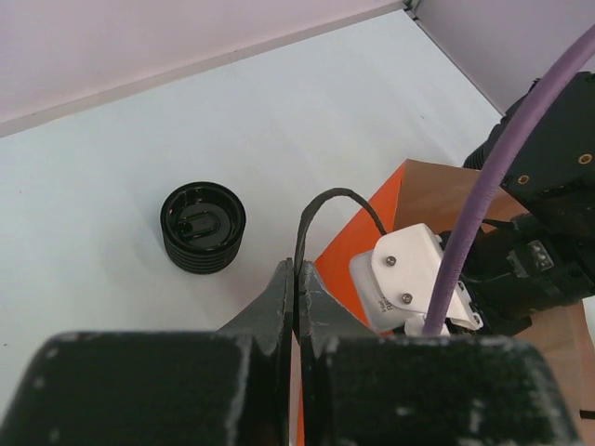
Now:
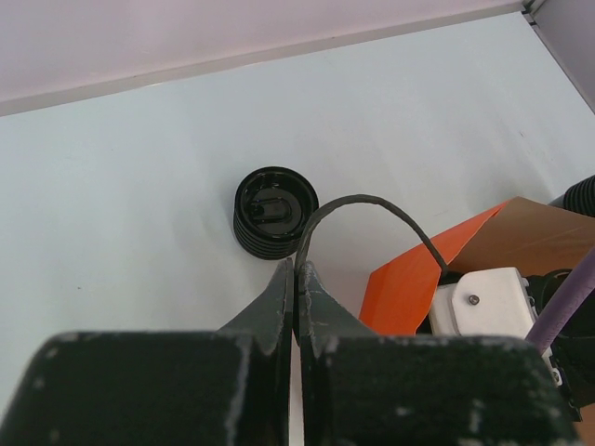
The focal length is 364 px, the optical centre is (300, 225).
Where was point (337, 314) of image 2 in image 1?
on the gripper
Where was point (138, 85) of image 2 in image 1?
[39, 123]
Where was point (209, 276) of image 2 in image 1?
[149, 302]
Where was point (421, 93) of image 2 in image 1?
[327, 92]
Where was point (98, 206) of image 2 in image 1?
[14, 254]
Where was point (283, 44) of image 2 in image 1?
[186, 63]
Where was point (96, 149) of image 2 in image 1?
[1, 195]
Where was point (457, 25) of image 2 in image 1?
[349, 26]
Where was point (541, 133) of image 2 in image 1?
[439, 113]
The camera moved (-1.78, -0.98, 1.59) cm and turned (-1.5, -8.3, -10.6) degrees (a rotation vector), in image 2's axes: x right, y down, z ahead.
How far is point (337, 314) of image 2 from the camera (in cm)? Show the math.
Same point in image 1: it moves with the camera, so can't triangulate
Depth by eye: about 9.1 cm
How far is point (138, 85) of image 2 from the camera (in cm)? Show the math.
Same point in image 1: (39, 123)
Lens distortion: small
With the camera's turn undone = (39, 123) rotated by (1.5, 8.3, 10.6) degrees = (131, 83)
Shift in x = 131 - 138 = -7 px, too small to triangulate
Depth by eye: about 49.0 cm
